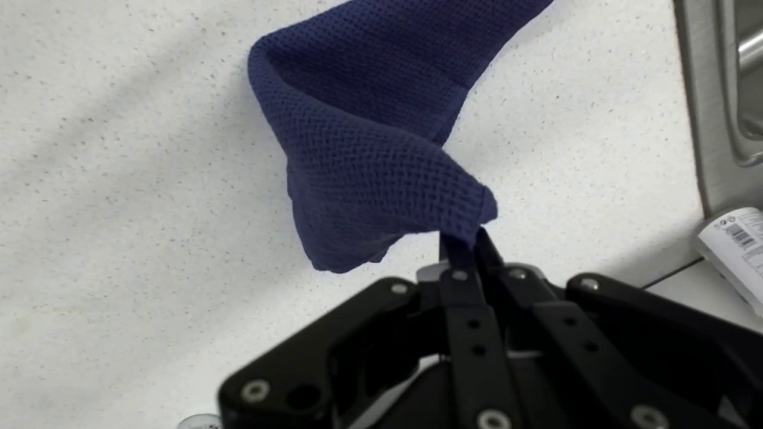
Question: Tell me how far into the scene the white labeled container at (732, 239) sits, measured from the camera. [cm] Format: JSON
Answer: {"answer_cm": 45.4}

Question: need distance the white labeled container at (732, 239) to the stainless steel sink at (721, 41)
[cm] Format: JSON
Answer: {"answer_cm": 21.3}

